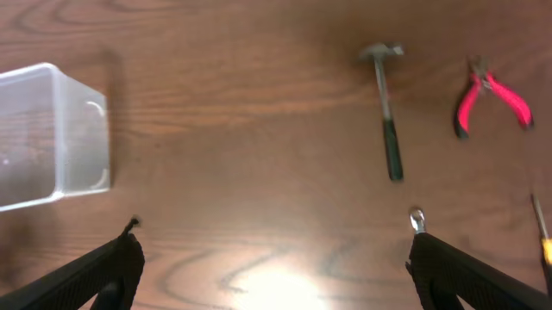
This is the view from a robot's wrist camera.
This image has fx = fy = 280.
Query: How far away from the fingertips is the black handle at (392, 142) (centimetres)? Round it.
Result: The gap is 31 cm.
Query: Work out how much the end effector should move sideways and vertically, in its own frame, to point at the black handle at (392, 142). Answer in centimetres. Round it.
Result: Move the gripper 15 cm right and 6 cm down.
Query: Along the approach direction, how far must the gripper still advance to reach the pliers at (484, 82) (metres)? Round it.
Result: Approx. 0.28 m.
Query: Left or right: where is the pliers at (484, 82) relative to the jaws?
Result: Confirmed: right.
